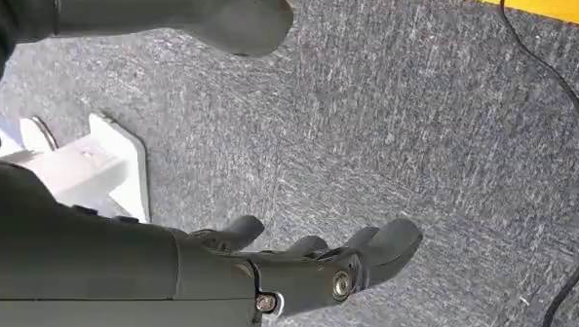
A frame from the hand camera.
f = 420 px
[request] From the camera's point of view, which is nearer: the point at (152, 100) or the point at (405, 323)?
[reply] the point at (405, 323)
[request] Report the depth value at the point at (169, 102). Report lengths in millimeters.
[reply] 1013 mm
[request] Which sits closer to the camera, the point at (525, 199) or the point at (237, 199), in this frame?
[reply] the point at (525, 199)
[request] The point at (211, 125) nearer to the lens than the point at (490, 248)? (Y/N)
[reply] N
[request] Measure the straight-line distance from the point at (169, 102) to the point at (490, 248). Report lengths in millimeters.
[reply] 758 mm
